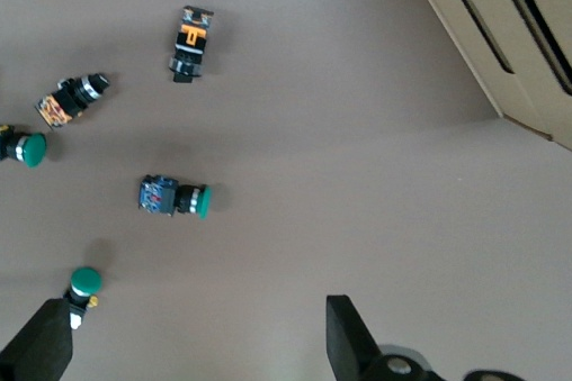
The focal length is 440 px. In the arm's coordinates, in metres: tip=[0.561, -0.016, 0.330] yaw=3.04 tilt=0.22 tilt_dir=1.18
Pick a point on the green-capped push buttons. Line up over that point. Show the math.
Green-capped push buttons: pixel (173, 196)
Where the gripper would land: (233, 103)
Offset right in the picture ≈ -0.067 m
Offset up in the picture ≈ -0.102 m
Picture right, in the arm's axes = (cos(yaw), sin(yaw)) = (cos(3.04), sin(3.04)) = (-0.995, 0.101)
Picture up, in the arm's axes = (-sin(yaw), cos(yaw)) = (-0.101, -0.995)
Move = offset right × picture right + offset up × picture up = -0.067 × (-0.995, 0.101) + (-0.102) × (-0.101, -0.995) = (0.077, 0.095) m
Goal = tip + move = (0.561, -0.016) + (0.077, 0.095) = (0.638, 0.079) m
Distance to move = √(0.077² + 0.095²) = 0.122 m
Lined up before moving (within 0.02 m)? 0.122 ≥ 0.02, so no
